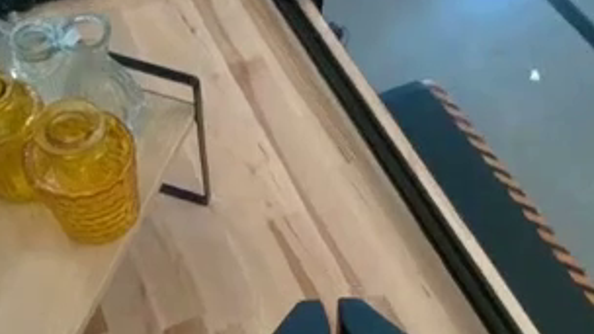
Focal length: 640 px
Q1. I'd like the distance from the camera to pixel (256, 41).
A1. 2.6 ft

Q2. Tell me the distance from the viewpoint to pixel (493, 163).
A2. 5.7 ft

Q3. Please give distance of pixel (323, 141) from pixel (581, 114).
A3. 4.8 ft

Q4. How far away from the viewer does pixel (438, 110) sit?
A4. 6.0 ft

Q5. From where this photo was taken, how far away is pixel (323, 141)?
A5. 2.3 ft

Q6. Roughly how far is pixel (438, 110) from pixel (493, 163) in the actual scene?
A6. 0.7 ft

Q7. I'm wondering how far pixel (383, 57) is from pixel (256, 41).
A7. 4.2 ft

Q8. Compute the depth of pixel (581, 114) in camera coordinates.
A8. 6.3 ft

